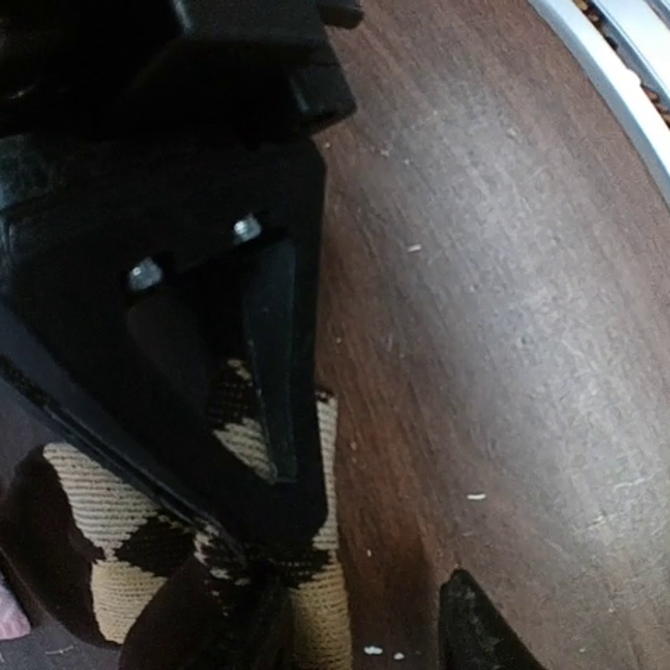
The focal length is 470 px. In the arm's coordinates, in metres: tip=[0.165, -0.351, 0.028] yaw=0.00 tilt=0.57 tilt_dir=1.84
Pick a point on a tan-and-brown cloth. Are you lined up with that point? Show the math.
Tan-and-brown cloth: pixel (138, 579)
Spot straight below the gripper: (377, 565)
Offset right in the picture ≈ -0.055 m
Offset up in the picture ≈ -0.004 m
Picture right, in the arm's axes = (cos(yaw), sin(yaw)) = (cos(0.00), sin(0.00)) = (1.000, 0.000)
Picture up, in the arm's axes = (-sin(yaw), cos(yaw)) = (0.000, 1.000)
Move = offset right × picture right + offset up × picture up = -0.055 × (1.000, 0.000) + (-0.004) × (0.000, 1.000) = (-0.055, -0.004) m
Target = tip + move = (0.165, -0.351) + (-0.055, -0.004) = (0.110, -0.355) m
Distance to move = √((-0.055)² + (-0.004)²) = 0.055 m
Lined up (within 0.02 m)? 0.055 ≥ 0.02, so no
